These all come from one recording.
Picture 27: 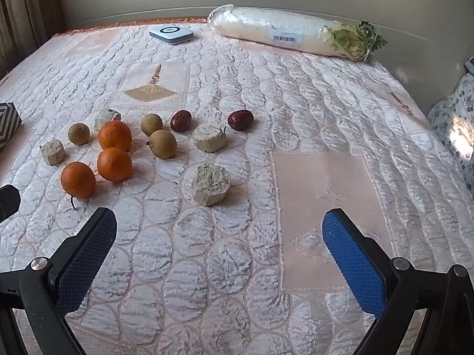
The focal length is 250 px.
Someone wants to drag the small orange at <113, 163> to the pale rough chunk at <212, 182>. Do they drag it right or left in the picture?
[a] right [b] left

[a] right

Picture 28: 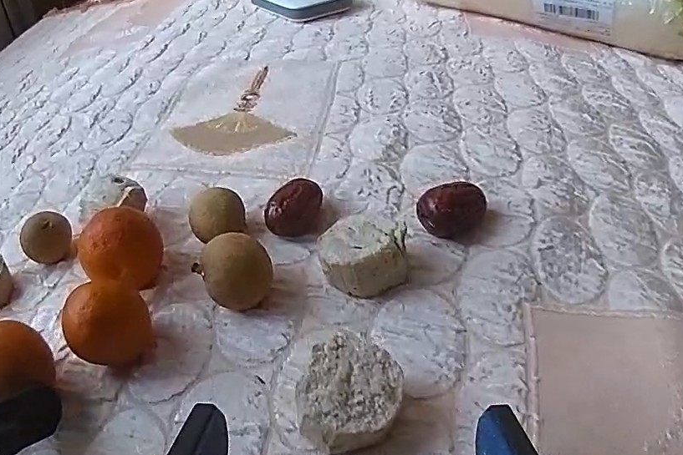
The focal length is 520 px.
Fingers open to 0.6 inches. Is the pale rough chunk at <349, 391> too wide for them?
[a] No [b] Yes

[b] Yes

